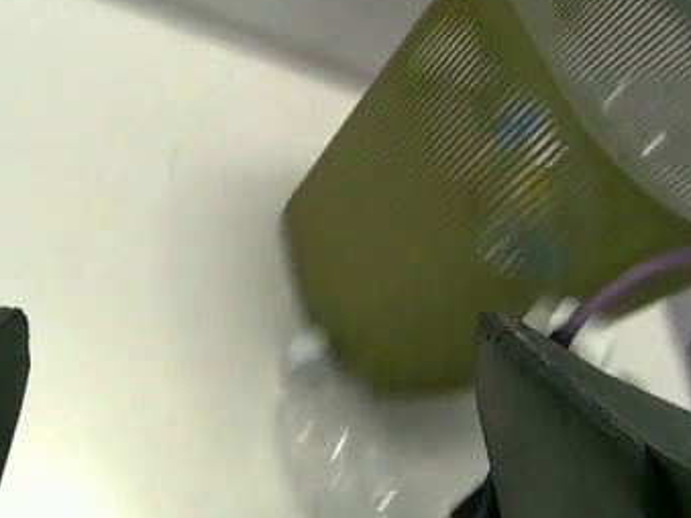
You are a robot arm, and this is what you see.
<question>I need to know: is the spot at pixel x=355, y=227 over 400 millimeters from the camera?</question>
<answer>yep</answer>
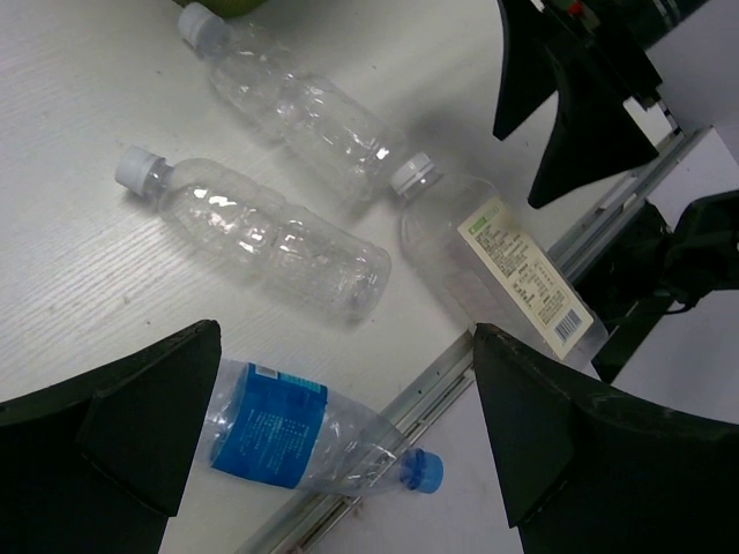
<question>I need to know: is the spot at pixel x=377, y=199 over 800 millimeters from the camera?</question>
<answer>nope</answer>
